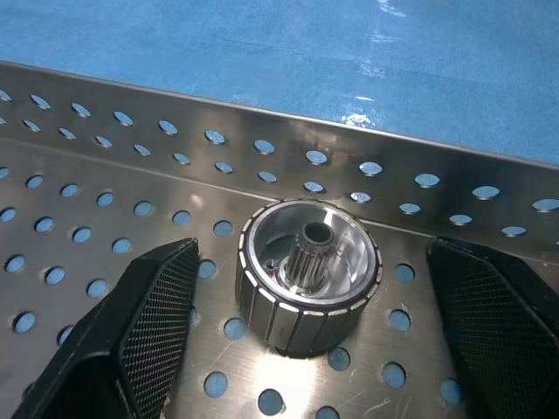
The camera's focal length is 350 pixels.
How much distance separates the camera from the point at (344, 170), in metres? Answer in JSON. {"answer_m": 0.10}
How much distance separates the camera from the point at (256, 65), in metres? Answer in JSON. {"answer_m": 0.16}
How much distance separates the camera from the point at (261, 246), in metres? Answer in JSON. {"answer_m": 0.09}
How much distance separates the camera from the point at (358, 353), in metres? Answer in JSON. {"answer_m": 0.09}
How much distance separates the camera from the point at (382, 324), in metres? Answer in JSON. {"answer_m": 0.10}
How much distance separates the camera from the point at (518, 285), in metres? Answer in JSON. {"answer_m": 0.07}
